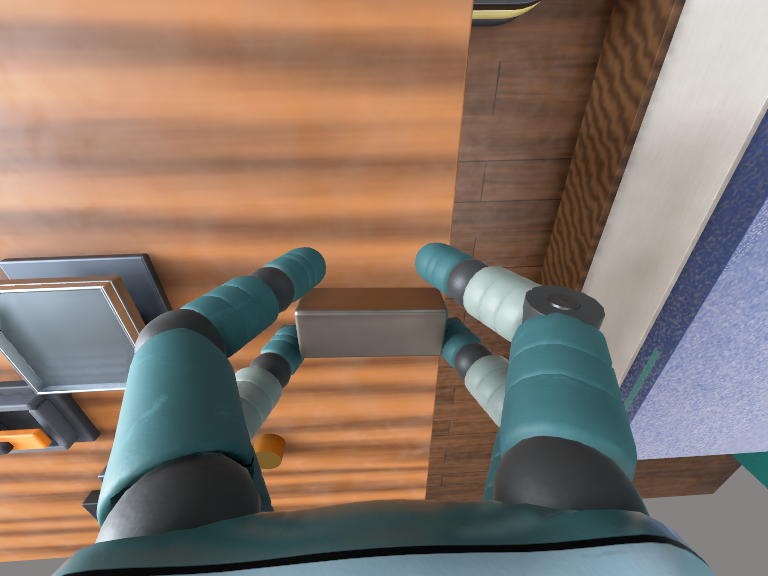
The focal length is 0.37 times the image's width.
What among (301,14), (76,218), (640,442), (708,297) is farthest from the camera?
(640,442)

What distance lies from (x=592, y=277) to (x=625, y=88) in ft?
1.608

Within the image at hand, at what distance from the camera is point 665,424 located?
817mm

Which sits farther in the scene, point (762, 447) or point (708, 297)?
point (762, 447)

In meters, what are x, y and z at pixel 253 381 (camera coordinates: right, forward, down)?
(-0.045, 0.104, 0.032)

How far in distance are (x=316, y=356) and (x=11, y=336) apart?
27.8cm

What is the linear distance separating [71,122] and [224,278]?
13.5 centimetres

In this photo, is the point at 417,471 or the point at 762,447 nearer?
the point at 417,471

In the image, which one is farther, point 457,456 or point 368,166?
point 457,456

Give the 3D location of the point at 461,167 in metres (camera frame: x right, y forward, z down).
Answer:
(0.253, 0.983, -0.393)

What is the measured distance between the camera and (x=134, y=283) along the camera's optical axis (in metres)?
0.246

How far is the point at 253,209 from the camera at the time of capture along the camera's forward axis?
22.9 cm

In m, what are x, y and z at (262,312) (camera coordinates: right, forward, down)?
(-0.035, 0.087, 0.007)

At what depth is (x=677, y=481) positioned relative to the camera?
2085 millimetres

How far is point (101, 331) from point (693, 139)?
3.232 ft

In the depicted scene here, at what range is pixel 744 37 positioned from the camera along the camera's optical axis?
1.715ft

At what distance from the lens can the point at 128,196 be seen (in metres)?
0.220

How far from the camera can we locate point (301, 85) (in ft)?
0.631

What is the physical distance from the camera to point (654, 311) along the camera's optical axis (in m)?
0.712

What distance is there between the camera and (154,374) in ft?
0.181

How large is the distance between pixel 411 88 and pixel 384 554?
0.229 meters

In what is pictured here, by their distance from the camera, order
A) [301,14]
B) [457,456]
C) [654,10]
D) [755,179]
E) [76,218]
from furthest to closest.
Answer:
1. [457,456]
2. [654,10]
3. [755,179]
4. [76,218]
5. [301,14]

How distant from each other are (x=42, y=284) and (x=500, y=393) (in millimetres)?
298
